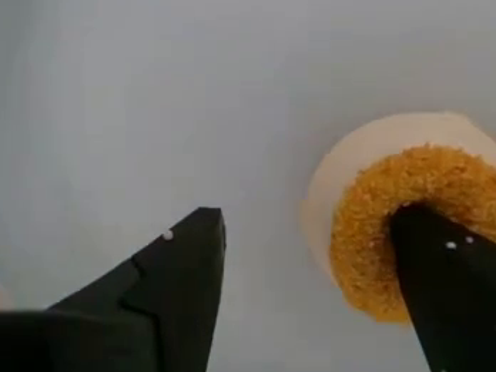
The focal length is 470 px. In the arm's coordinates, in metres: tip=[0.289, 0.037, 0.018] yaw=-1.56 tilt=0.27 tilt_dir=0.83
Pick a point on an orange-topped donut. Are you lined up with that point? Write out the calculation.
Orange-topped donut: pixel (364, 225)
Going straight down, the gripper lands at: (311, 220)
Offset right in the picture ≈ 0.012 m
Offset up in the picture ≈ 0.003 m
Picture right, in the arm's axes = (cos(yaw), sin(yaw)) = (cos(-1.56), sin(-1.56)) = (0.011, -1.000)
Picture up, in the arm's axes = (-sin(yaw), cos(yaw)) = (1.000, 0.011)
Move = offset right × picture right + offset up × picture up = 0.012 × (0.011, -1.000) + 0.003 × (1.000, 0.011) = (0.003, -0.012) m
New position = tip + move = (0.289, 0.037) + (0.003, -0.012) = (0.292, 0.025) m
Distance to move = √(0.003² + (-0.012)²) = 0.012 m
Lined up (within 0.02 m)? 0.012 < 0.02, so yes
